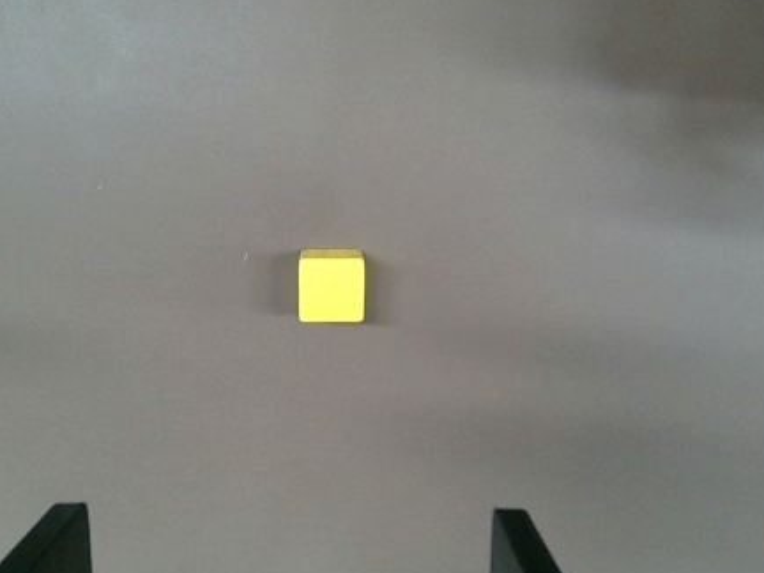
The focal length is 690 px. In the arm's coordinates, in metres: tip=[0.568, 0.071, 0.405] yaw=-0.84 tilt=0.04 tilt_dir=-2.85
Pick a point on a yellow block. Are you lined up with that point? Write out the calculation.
Yellow block: at (331, 275)
Spot straight below the gripper: (331, 284)
Gap right in the picture ≈ 0.001 m
Gap up in the picture ≈ 0.007 m
Picture right, in the arm's axes = (cos(yaw), sin(yaw)) = (cos(-0.84), sin(-0.84)) = (0.667, -0.745)
Picture up, in the arm's axes = (-sin(yaw), cos(yaw)) = (0.745, 0.667)
Move = gap right × picture right + gap up × picture up = 0.001 × (0.667, -0.745) + 0.007 × (0.745, 0.667) = (0.006, 0.004) m
New position = tip + move = (0.568, 0.071) + (0.006, 0.004) = (0.574, 0.075) m
Length of the move = √(0.006² + 0.004²) = 0.007 m
Lined up (within 0.02 m)? 0.007 < 0.02, so yes
